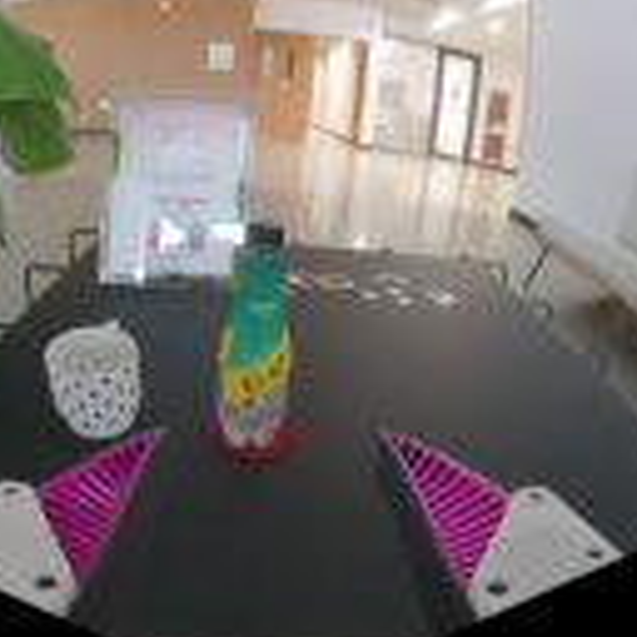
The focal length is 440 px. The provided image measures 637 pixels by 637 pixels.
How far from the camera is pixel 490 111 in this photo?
270.76 inches

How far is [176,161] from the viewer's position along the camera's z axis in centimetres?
65.4

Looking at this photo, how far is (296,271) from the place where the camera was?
824 mm

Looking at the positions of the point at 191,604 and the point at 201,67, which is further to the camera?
the point at 201,67

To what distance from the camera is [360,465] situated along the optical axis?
0.401 m

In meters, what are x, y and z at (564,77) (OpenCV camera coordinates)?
(2.041, -1.827, 2.650)

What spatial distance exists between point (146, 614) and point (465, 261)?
0.992m

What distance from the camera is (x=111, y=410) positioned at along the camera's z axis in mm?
355

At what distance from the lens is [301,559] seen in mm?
297

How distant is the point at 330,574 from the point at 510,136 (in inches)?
328.74

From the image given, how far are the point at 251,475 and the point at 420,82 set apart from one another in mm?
8080

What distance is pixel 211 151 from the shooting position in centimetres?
66.4

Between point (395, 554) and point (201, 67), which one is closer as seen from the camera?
point (395, 554)

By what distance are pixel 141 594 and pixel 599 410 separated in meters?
0.590

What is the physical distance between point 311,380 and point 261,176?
172.12 inches

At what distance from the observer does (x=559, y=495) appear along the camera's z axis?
371 millimetres

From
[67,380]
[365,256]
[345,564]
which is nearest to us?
[345,564]

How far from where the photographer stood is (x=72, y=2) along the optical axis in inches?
210.26

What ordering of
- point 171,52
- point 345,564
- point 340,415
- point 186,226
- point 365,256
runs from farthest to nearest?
1. point 171,52
2. point 365,256
3. point 186,226
4. point 340,415
5. point 345,564

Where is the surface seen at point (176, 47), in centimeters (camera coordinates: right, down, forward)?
(-238.3, -466.9, 618.6)

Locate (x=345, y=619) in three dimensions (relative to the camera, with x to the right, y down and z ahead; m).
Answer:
(0.025, 0.214, 0.251)

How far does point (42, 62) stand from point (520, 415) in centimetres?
72.6

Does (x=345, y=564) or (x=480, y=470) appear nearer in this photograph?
(x=345, y=564)
